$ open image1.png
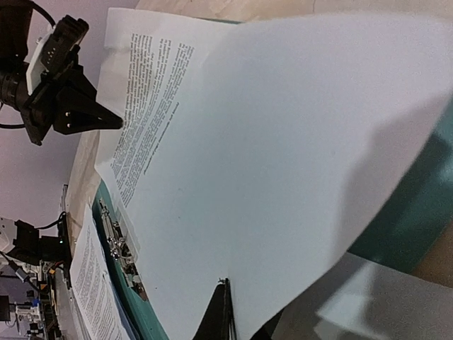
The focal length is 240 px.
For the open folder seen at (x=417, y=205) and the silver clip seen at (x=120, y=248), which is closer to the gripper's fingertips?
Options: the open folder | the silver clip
the open folder

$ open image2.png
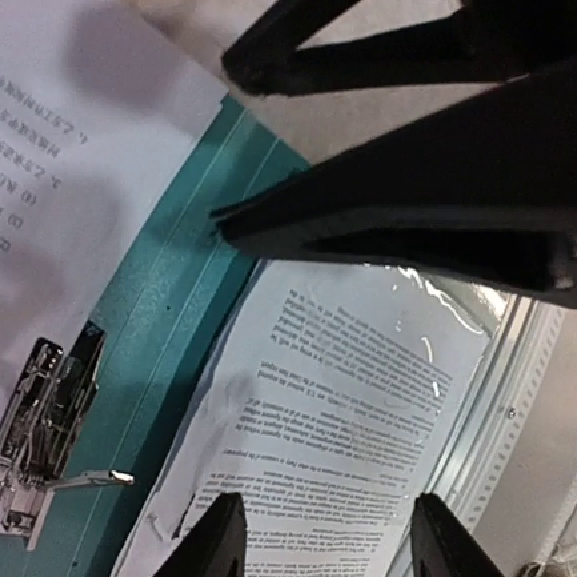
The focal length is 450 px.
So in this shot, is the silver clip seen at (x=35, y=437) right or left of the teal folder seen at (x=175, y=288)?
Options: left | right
left

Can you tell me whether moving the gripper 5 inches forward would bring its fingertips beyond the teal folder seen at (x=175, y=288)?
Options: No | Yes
Yes

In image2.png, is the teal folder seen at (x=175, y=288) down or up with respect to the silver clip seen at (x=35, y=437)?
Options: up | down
up

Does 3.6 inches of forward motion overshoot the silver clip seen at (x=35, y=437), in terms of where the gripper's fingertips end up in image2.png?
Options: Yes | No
Yes

